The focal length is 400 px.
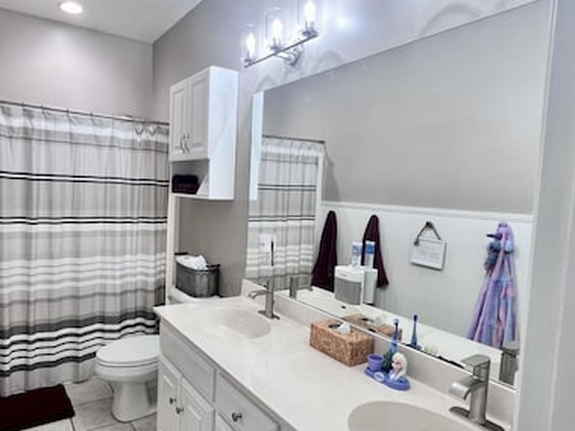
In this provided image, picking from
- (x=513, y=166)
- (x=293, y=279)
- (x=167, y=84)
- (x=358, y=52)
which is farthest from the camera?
(x=167, y=84)

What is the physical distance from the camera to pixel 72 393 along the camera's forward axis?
257 centimetres

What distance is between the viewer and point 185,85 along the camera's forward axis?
2.45 metres

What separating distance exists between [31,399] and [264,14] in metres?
2.76

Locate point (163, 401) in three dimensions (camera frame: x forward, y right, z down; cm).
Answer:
(192, -63, 93)

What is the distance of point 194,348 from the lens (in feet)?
5.22

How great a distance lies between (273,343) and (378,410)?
518mm

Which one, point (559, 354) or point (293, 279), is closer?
point (559, 354)

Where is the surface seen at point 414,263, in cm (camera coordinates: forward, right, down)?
(148, 45, 17)

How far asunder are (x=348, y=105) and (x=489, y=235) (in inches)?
30.4

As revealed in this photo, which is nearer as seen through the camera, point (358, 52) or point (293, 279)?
point (358, 52)

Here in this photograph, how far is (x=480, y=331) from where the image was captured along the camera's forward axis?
131 centimetres

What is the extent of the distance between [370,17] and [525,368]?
1402mm

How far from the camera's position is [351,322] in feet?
5.42

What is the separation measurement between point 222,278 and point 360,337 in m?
1.20

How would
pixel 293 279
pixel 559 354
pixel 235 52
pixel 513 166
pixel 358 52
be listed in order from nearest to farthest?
pixel 559 354 → pixel 513 166 → pixel 358 52 → pixel 293 279 → pixel 235 52

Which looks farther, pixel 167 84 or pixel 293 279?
pixel 167 84

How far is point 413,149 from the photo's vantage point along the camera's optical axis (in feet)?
4.91

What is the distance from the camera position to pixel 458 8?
130 cm

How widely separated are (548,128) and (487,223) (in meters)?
0.87

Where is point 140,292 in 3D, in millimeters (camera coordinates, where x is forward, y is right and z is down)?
(2897, -1120, 580)

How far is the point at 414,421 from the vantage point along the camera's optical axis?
48.7 inches

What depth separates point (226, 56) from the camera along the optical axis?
95.4 inches
